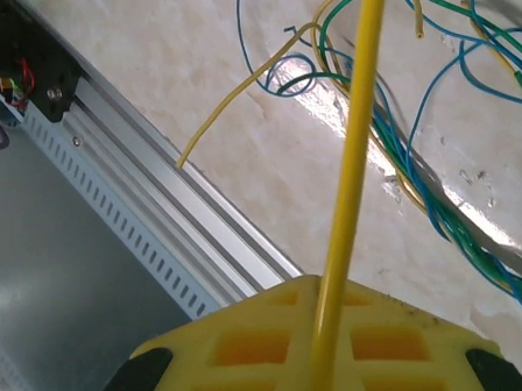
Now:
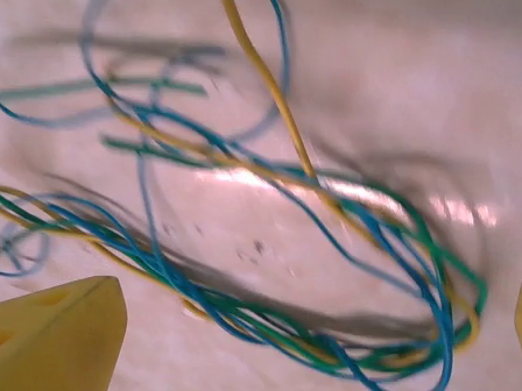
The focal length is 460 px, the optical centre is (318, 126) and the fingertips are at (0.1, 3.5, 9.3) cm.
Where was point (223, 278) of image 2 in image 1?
[434, 180]
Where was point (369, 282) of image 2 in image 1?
out of view
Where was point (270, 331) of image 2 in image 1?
[461, 236]
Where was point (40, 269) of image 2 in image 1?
[289, 97]
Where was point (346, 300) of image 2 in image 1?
[516, 240]
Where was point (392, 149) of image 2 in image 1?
out of view
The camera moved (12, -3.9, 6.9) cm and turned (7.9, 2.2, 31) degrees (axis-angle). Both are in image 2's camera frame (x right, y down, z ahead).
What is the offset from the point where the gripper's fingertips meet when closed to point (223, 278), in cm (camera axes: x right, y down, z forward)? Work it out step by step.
In image 1: (434, 180)
Lens distortion: small
Without the rotation = (434, 180) rotated by (-7.9, -2.2, -31) degrees = (446, 178)
Disparity in x = 446 - 223 = 223 px
Pixels from centre = 446 - 318 = 128 px
Depth = (focal length × move right - pixels from centre × move ahead) / disparity = (460 × 12 - 128 × 6.9) / 223 = (5520 - 883.2) / 223 = 4636.8 / 223 = 20.8 cm
Right of the camera = (x - centre x) × depth / focal length = (223 - 318) × 20.8 / 460 = -4.3 cm
Down from the camera = (y - centre y) × depth / focal length = (278 - 126) × 20.8 / 460 = 6.9 cm
From the fingertips = (right, down, depth) - fingertips = (-4.3, 6.9, 20.8) - (0.1, 3.5, 9.3) = (-4.4, 3.4, 11.5) cm
Between the fingers? no
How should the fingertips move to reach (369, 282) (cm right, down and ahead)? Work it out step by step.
In image 1: out of view, so can't triangulate
Depth ≈ 18.4 cm
Right of the camera = (x - centre x) × depth / focal length = (369 - 318) × 18.4 / 460 = 2.0 cm
Down from the camera = (y - centre y) × depth / focal length = (282 - 126) × 18.4 / 460 = 6.2 cm
From the fingertips = (right, down, depth) - fingertips = (2.0, 6.2, 18.4) - (0.1, 3.5, 9.3) = (1.9, 2.7, 9.1) cm
Between the fingers? no
